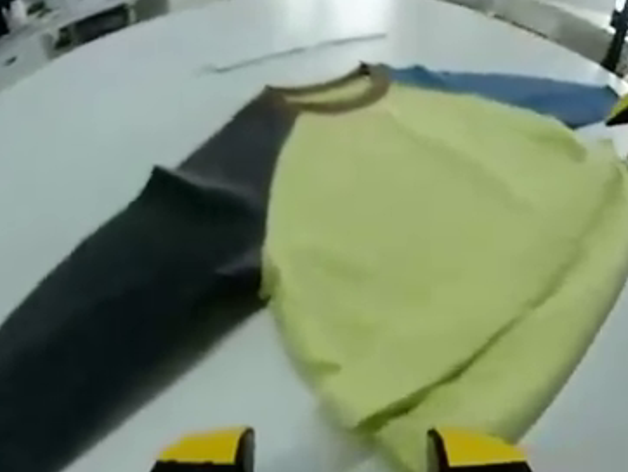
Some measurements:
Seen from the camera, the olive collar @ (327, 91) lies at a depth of 34.5 centimeters.
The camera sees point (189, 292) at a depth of 18.3 centimeters.
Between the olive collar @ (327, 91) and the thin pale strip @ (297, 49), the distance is 16.2 centimeters.
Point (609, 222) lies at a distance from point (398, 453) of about 23.7 centimeters.
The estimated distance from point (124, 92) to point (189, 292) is 35.6 centimeters.
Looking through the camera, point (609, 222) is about 21.5 centimeters away.
